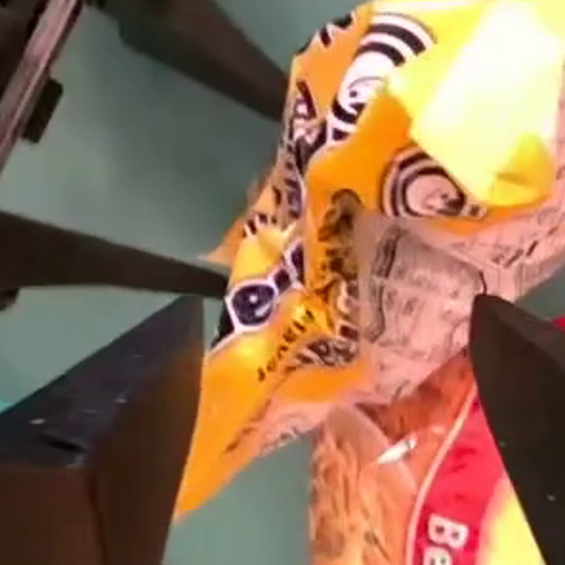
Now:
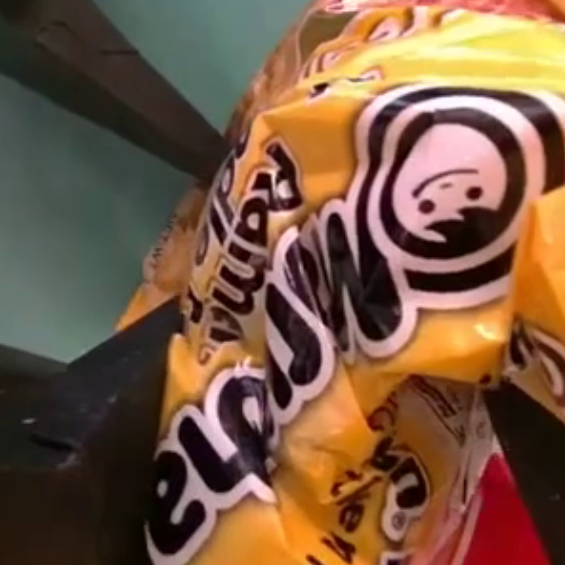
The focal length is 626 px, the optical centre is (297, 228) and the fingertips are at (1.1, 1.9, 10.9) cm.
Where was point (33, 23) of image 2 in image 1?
[172, 16]
